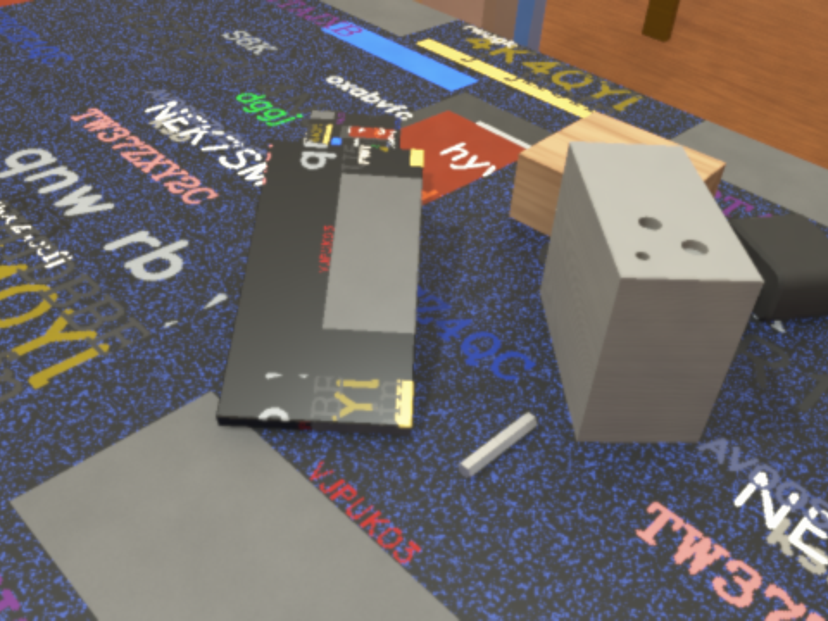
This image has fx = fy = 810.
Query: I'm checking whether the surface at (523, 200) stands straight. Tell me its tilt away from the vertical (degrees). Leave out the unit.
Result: 0
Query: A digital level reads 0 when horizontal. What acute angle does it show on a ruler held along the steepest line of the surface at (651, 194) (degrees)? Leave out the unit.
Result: 0
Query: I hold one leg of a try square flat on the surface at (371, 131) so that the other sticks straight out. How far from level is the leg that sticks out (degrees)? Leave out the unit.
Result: 90
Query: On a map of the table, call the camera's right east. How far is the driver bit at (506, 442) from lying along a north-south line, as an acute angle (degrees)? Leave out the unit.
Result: 43
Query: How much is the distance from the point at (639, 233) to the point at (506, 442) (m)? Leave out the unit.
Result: 0.08
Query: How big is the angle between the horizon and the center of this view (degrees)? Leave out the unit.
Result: 39
